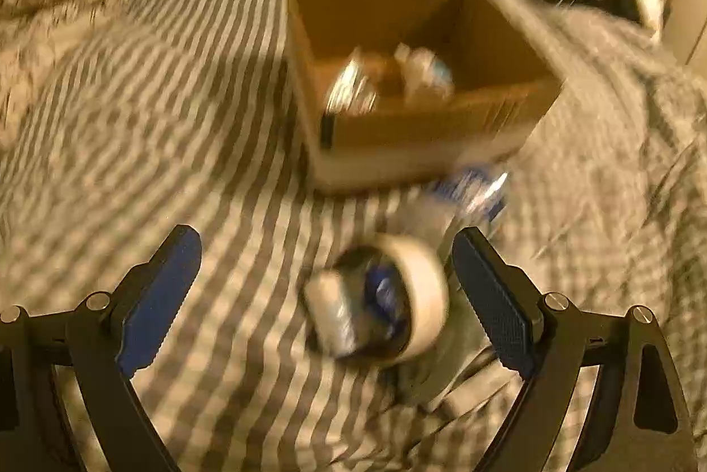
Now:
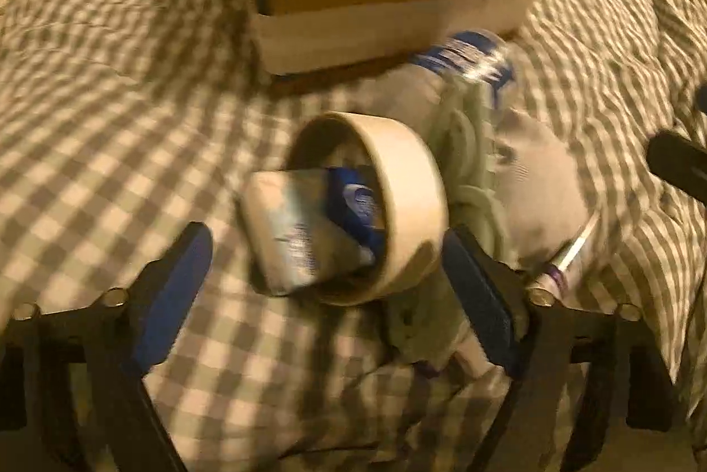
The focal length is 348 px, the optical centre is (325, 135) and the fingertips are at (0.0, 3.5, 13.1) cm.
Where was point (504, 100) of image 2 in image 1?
[497, 222]
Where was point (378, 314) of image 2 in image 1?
[392, 371]
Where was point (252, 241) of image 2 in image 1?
[312, 321]
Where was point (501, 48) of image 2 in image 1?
[500, 177]
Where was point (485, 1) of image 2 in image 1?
[492, 136]
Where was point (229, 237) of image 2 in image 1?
[295, 318]
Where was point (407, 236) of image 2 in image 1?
[421, 326]
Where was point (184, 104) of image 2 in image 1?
[253, 208]
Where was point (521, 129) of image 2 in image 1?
[506, 245]
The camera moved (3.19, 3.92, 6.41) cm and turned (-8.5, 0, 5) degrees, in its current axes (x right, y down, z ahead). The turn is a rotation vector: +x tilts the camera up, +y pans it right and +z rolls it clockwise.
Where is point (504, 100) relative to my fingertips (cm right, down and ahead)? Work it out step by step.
Match in image 1: (497, 222)
Lens distortion: too large to triangulate
Depth by eye ≈ 18.0 cm
Right of the camera ≈ 10.3 cm
Down from the camera ≈ -2.0 cm
From the fingertips = (right, down, depth) − fingertips = (10.3, -2.0, 18.0) − (0.0, 3.5, 13.1) = (10.3, -5.5, 4.9) cm
Between the fingers? no
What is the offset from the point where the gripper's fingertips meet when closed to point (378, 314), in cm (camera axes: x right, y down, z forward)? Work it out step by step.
Match in image 1: (392, 371)
Lens distortion: too large to triangulate
Depth by eye ≈ 14.7 cm
Right of the camera ≈ 2.5 cm
Down from the camera ≈ 8.4 cm
From the fingertips = (right, down, depth) − fingertips = (2.5, 8.4, 14.7) − (0.0, 3.5, 13.1) = (2.5, 4.9, 1.6) cm
Between the fingers? no
